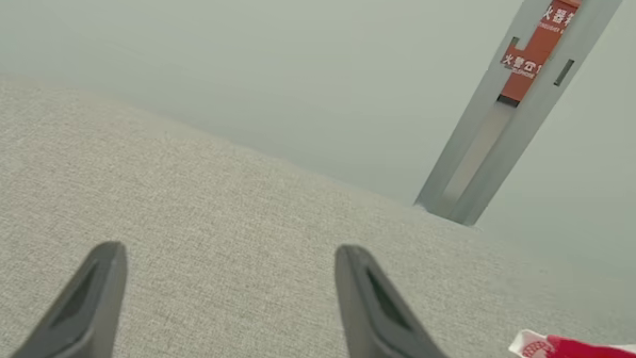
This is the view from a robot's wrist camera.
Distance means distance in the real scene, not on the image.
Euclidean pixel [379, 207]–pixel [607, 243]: 0.528 meters
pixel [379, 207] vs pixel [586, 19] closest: pixel [379, 207]
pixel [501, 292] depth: 0.413 meters
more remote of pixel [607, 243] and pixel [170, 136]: pixel [607, 243]
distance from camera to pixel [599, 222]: 0.831 meters
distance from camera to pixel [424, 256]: 0.422 meters
